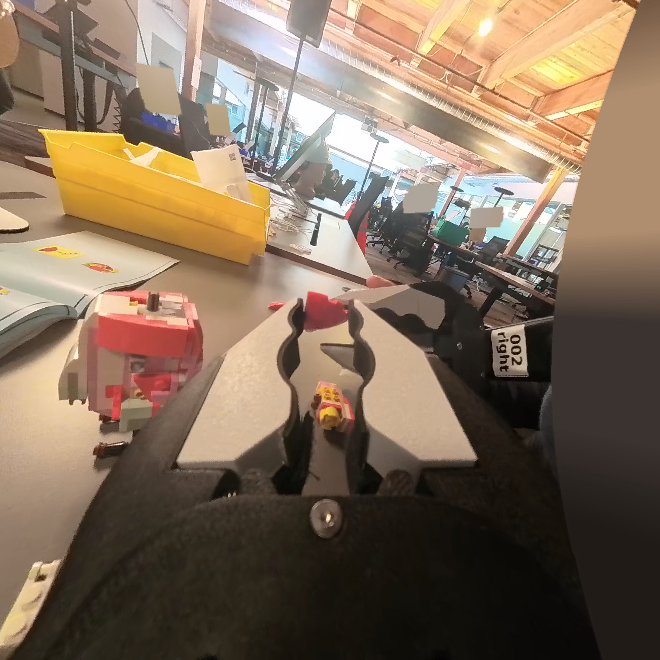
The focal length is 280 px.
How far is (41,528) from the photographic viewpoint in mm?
117

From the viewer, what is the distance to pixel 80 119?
154.19 inches

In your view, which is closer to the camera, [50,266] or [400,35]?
[50,266]

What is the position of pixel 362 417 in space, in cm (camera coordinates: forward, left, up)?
(7.3, -0.9, -2.3)

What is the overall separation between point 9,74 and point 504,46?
24.325 ft

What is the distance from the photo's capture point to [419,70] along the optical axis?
4.768 m

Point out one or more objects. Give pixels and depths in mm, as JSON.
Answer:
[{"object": "grey table", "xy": [43, 446], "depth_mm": 143}, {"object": "yellow bin", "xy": [161, 203], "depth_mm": 403}, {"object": "open booklet", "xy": [71, 264], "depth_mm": 289}]

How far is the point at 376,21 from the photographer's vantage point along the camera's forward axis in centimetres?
456.8

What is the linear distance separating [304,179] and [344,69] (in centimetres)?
452.5

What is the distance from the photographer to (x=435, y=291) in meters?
0.203

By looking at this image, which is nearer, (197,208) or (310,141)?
(197,208)

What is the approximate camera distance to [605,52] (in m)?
3.581

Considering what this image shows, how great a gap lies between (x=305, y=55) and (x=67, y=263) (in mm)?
6557

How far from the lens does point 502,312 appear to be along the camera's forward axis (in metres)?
4.076

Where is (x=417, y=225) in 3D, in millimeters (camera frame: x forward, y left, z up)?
(4640, -1460, 1748)

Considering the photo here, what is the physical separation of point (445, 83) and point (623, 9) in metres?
2.824

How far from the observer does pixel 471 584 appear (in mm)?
43

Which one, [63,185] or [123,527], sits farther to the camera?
[63,185]
